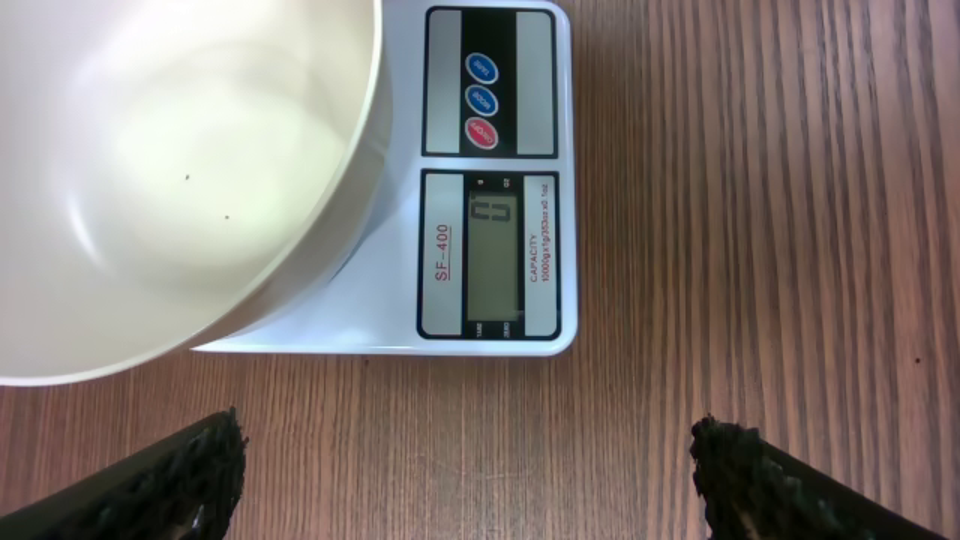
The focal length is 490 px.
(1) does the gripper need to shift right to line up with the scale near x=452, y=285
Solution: No.
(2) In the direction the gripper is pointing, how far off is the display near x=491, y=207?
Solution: The display near x=491, y=207 lies ahead of the gripper tips, along the gripper axis, by 11.6 cm.
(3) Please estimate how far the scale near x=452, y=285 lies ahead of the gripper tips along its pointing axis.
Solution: Looking down the gripper's axis, the fingertips are behind the scale near x=452, y=285 by 9.8 cm.
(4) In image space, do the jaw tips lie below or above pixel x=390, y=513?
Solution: The jaw tips appear above pixel x=390, y=513 in the photo.
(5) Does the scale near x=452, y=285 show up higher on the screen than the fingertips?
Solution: Yes.
